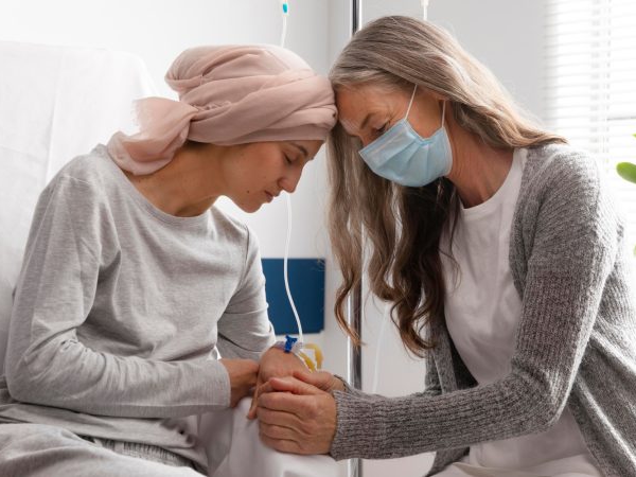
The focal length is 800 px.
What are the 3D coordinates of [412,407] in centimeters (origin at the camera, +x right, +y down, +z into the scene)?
(15, 27, 128)

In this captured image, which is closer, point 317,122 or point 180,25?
point 317,122

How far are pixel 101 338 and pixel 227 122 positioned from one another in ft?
1.35

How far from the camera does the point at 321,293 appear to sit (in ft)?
9.21

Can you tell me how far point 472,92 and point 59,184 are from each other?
71 centimetres

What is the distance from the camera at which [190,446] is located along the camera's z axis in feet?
4.49

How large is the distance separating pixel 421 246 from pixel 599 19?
50.9 inches

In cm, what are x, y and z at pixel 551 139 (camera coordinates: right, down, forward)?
(42, -18, 142)

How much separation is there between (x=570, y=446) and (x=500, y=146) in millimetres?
537

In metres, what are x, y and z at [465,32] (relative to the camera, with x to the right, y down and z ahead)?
(0.49, -0.68, 2.61)

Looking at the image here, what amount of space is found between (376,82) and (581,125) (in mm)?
1302

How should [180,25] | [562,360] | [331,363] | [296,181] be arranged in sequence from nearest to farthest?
[562,360] < [296,181] < [180,25] < [331,363]

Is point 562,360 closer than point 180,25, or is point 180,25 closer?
point 562,360

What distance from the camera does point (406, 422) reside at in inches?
50.0

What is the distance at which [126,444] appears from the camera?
125cm

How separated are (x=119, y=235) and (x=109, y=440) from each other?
0.32 m

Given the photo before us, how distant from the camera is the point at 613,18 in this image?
247 cm

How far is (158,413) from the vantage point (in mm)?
1251

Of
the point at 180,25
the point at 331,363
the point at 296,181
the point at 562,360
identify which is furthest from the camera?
the point at 331,363

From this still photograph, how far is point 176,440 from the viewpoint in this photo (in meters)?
1.33

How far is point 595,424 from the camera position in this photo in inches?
50.0

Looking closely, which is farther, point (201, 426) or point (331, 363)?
point (331, 363)

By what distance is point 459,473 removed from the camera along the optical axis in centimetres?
148
